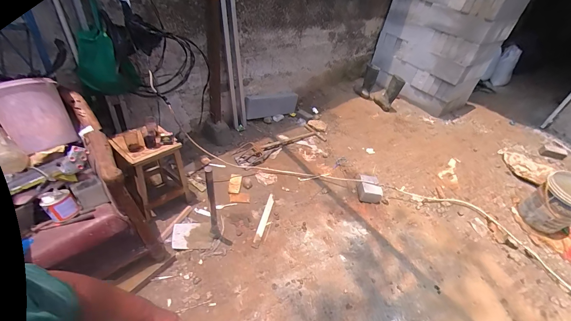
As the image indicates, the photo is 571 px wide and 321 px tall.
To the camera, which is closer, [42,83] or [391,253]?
[42,83]

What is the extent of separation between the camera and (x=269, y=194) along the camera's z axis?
1921 millimetres

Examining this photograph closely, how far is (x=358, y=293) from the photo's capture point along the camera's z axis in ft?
4.809

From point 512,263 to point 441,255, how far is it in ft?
1.465

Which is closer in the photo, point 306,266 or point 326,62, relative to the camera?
point 306,266

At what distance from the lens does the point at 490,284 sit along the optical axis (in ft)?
5.205

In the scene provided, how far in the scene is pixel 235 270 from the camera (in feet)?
4.873

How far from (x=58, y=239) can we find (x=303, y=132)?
1.889 meters

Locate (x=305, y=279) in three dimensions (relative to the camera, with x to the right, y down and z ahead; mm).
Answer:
(111, 654, 1491)

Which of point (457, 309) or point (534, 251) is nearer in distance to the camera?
point (457, 309)

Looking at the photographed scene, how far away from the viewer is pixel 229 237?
162.0 centimetres

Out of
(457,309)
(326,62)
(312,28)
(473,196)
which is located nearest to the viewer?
(457,309)

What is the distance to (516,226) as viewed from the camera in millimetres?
1896

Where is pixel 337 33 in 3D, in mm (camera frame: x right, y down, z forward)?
(488, -1183, 2520)

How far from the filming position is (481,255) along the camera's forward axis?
1729 mm

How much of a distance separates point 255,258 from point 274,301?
0.263 metres

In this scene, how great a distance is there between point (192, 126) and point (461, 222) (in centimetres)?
210.8

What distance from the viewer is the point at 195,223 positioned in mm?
1621

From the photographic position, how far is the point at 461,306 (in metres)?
1.480

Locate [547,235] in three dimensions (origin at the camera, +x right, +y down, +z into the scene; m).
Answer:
(1.784, 0.513, 1.842)

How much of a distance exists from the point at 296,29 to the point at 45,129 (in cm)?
183.0

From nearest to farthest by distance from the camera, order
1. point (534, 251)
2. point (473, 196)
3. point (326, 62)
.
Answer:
point (534, 251), point (473, 196), point (326, 62)

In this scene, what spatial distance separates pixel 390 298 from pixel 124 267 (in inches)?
53.17
